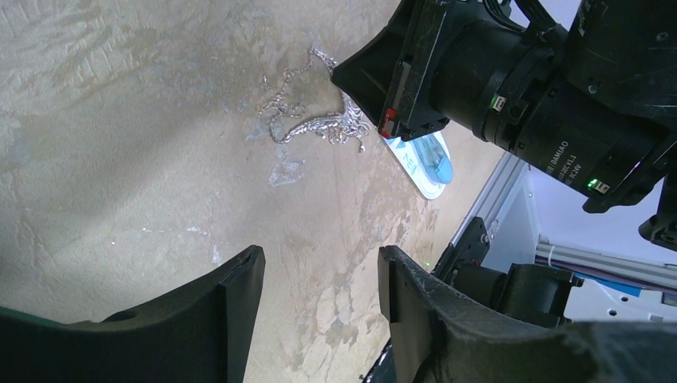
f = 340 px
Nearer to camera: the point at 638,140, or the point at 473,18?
the point at 638,140
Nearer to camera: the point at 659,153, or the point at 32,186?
the point at 659,153
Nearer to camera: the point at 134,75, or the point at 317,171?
the point at 134,75
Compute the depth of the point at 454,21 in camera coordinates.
17.6 cm
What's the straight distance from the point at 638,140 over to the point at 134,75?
24.5 cm
